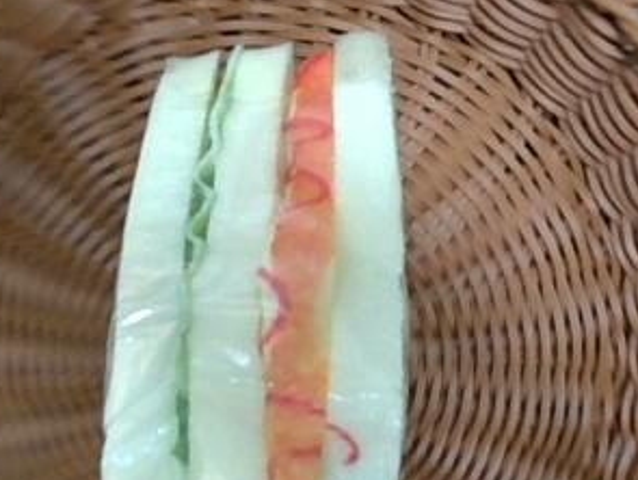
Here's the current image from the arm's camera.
Q: Estimate the distance from the camera to the sandwich at pixel x=260, y=398.
(A) 0.081 meters
(B) 0.129 meters
A: B
Q: Compute the depth of the spot at x=78, y=407 in camera coordinates.
(A) 0.268 meters
(B) 0.406 meters
A: A
Q: how far away is the spot at x=619, y=301 from the camera in this shot
(A) 0.128 meters
(B) 0.032 meters
(C) 0.254 meters
(D) 0.064 meters
A: C
Q: Along the viewing direction, how far away is the spot at x=552, y=407?
(A) 0.541 meters
(B) 0.258 meters
(C) 1.132 meters
A: B
Q: The basket floor at pixel x=595, y=312 is how far from the camera?
(A) 0.129 meters
(B) 0.255 meters
(C) 0.065 meters
A: B
Q: Depth of the spot at x=29, y=292 from the viewer?
(A) 0.263 meters
(B) 0.115 meters
(C) 0.174 meters
A: A
Q: dist the spot at x=46, y=96 to the basket floor at pixel x=595, y=312?
(A) 0.178 meters
(B) 0.284 meters
A: A
Q: Roughly how far is the sandwich at pixel x=260, y=398 from the spot at x=102, y=245 in the actual scene?
(A) 0.246 meters
(B) 0.145 meters
A: B
